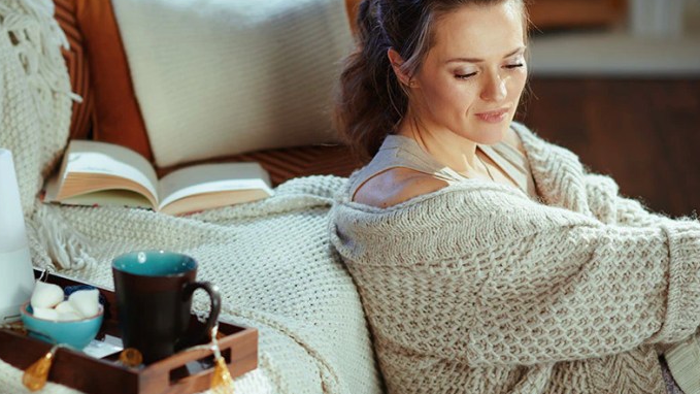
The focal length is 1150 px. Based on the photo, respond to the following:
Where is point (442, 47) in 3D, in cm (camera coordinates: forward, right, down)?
(171, 14, -22)

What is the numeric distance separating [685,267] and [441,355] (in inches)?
15.1

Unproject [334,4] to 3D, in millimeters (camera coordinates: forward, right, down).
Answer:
(2413, -32, -403)

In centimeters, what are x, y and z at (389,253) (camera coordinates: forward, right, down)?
(171, 6, 8)

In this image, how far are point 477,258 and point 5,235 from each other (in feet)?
2.17

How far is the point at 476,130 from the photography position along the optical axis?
1.76 m

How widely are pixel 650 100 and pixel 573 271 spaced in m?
2.78

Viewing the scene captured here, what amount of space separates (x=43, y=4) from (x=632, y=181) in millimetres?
2087

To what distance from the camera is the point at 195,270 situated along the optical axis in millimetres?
1387

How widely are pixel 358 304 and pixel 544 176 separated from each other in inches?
17.2

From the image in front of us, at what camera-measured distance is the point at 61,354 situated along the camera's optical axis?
140cm

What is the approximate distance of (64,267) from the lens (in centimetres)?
183

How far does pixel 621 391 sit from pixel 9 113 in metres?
1.13

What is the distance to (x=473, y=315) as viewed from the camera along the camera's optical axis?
1.73m

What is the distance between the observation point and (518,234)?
65.8 inches

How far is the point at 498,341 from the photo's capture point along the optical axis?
1.72 meters

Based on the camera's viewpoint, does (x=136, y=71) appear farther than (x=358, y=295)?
Yes

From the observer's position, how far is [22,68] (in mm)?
2065

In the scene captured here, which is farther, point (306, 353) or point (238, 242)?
point (238, 242)

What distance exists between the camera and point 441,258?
1.68m

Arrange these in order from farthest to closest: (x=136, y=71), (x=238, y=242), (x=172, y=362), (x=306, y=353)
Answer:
(x=136, y=71) > (x=238, y=242) > (x=306, y=353) > (x=172, y=362)

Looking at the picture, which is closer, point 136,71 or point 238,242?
point 238,242

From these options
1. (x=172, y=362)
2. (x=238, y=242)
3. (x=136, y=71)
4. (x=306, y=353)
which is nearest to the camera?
(x=172, y=362)
